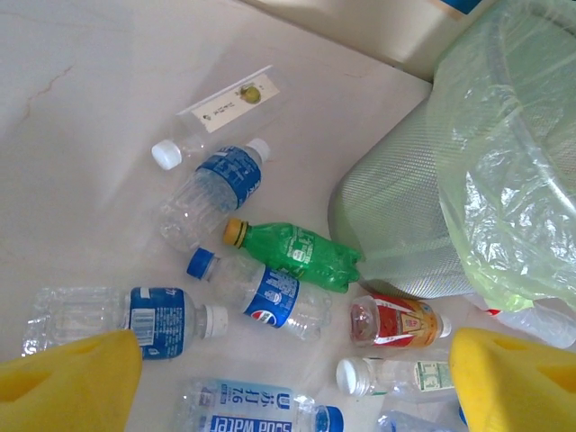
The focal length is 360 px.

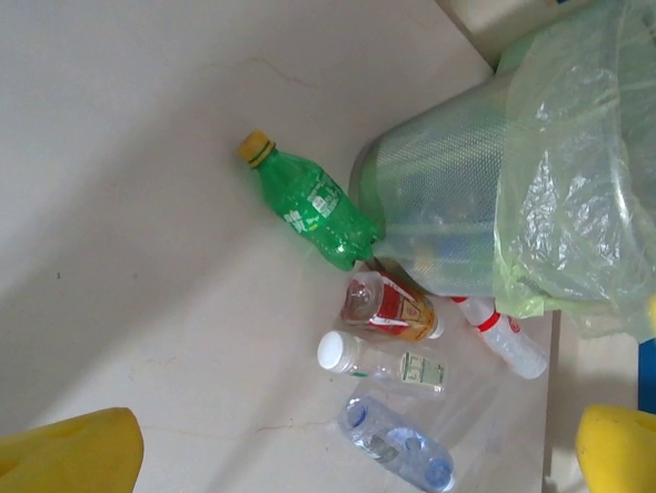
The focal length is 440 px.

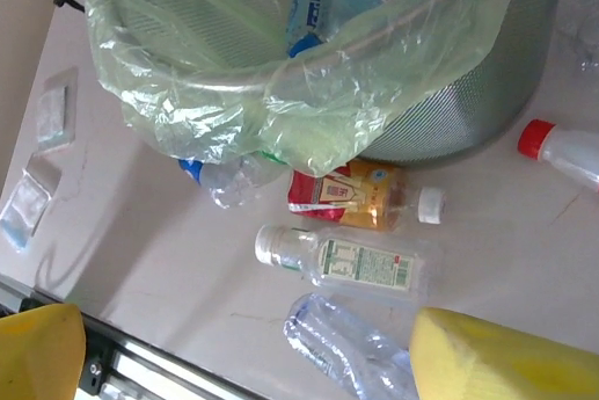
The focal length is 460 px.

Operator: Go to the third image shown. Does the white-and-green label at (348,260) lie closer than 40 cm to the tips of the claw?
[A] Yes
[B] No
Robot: A
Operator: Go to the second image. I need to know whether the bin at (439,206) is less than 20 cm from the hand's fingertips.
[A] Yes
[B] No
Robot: B
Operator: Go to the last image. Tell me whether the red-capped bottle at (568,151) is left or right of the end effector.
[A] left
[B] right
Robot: B
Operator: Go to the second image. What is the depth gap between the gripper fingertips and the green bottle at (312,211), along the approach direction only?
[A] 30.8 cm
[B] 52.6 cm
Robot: A
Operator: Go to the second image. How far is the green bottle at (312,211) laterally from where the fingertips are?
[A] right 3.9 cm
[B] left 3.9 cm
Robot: B
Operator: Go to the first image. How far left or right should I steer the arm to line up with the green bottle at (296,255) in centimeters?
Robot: right 0.5 cm
